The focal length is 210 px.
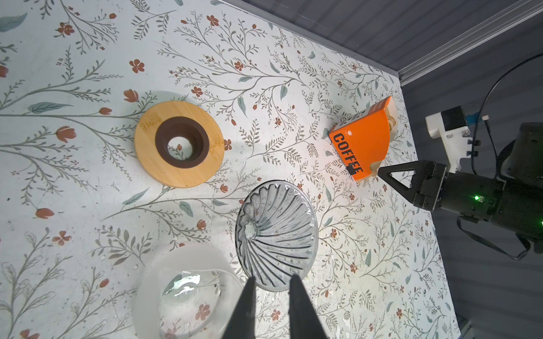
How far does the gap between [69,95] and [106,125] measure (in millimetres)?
43

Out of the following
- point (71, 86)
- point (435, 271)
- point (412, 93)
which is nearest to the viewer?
point (71, 86)

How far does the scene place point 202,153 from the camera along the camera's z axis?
260 mm

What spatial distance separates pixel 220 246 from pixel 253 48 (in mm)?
313

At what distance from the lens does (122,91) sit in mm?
251

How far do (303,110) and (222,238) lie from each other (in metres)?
0.264

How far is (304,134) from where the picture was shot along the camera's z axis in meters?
0.398

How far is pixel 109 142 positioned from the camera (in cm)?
23.4

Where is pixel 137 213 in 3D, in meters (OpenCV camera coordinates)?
(-0.149, 0.046, 0.235)

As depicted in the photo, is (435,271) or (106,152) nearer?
(106,152)

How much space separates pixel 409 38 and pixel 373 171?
0.417 metres

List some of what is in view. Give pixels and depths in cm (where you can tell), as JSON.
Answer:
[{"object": "orange box", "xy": [360, 143], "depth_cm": 39.6}, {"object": "frosted glass vessel", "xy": [184, 292]}, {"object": "round wooden ring", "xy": [180, 175]}, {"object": "grey ribbed glass dripper", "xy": [277, 236]}]

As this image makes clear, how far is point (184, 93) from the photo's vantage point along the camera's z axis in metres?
0.290

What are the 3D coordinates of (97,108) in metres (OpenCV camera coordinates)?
(-0.193, -0.063, 0.234)

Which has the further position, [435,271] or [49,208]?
[435,271]

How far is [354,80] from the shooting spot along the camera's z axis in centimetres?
52.9

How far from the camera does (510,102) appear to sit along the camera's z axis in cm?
52.8

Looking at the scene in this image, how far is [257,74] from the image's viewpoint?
14.41 inches
